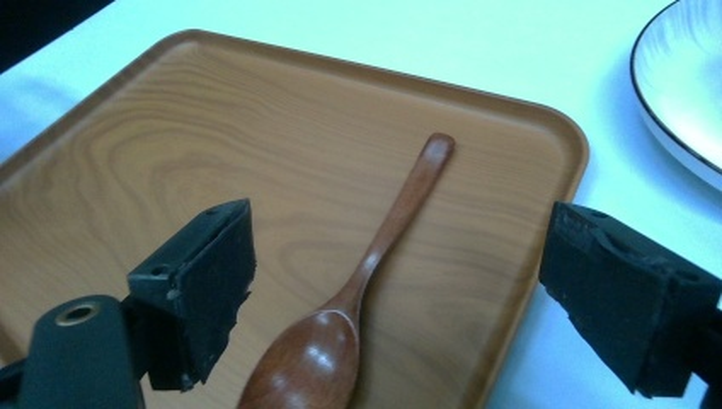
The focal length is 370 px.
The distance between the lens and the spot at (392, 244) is 19 cm.
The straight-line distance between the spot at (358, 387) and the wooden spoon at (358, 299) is 4 cm.
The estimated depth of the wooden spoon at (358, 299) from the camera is 17 cm.
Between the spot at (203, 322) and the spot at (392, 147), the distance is 18 cm.
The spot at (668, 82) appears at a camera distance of 20 cm.
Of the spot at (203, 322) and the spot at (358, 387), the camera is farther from the spot at (358, 387).
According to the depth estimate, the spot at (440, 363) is 15 cm from the camera.
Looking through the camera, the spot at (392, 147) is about 23 cm away.
